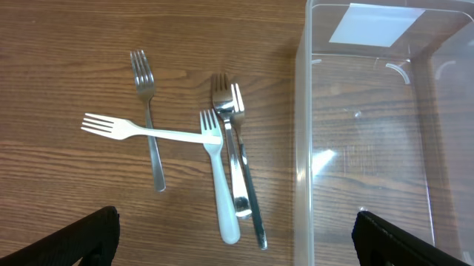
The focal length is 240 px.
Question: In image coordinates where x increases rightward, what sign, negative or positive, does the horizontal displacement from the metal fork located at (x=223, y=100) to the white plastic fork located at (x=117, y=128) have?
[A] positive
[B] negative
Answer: [B] negative

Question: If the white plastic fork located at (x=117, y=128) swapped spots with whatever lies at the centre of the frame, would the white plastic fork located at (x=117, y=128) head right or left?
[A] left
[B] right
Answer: [B] right

